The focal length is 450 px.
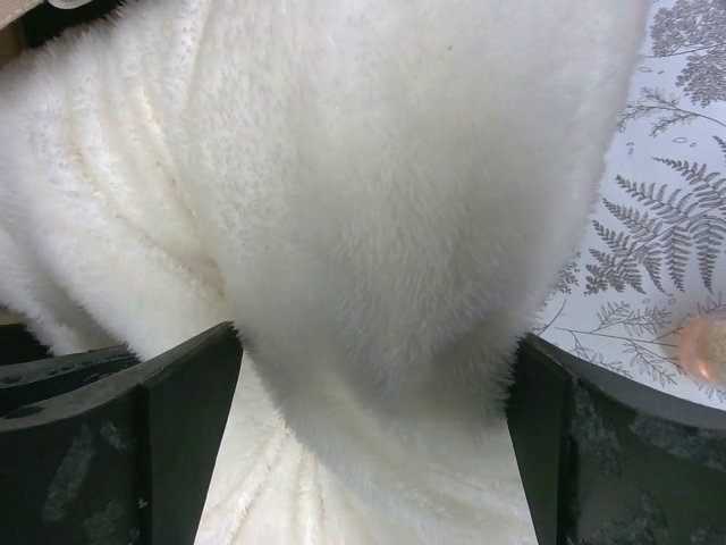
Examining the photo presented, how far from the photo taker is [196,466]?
11.4 centimetres

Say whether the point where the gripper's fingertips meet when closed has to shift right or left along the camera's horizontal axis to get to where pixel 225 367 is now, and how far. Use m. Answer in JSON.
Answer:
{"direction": "left", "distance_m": 0.042}

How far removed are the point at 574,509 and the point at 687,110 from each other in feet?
1.123

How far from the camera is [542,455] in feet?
0.352

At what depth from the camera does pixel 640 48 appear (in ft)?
1.082

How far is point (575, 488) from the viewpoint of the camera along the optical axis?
0.091 m

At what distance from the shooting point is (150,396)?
0.090 m

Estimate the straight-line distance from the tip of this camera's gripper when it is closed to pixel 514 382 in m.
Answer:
0.051

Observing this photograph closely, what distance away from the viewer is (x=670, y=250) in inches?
12.27

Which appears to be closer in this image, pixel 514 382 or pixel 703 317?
pixel 514 382

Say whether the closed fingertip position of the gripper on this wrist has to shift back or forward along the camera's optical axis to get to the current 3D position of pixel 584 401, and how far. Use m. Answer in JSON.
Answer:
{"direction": "back", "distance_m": 0.062}

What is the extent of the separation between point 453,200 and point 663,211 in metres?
0.272

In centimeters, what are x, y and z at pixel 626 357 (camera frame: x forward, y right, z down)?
(30.9, 18.2, 5.6)

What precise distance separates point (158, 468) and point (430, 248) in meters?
0.084

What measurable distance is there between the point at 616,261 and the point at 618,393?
268 mm

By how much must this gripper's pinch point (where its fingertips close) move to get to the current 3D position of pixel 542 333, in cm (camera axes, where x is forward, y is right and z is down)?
(17.0, 12.8, 2.1)

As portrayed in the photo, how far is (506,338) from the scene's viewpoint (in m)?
0.130

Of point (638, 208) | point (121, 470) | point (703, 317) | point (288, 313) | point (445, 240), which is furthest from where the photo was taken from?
point (638, 208)

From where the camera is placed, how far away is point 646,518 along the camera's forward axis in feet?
0.227

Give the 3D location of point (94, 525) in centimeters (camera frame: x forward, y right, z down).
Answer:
(7.3, -4.6, 4.1)

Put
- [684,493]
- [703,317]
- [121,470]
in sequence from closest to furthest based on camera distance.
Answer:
1. [684,493]
2. [121,470]
3. [703,317]

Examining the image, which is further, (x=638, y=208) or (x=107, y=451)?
(x=638, y=208)

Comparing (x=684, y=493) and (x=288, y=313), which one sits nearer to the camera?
(x=684, y=493)

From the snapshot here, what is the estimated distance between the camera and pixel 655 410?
75 mm

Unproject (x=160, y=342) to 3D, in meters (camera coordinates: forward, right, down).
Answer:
(0.168, -0.079, 0.025)
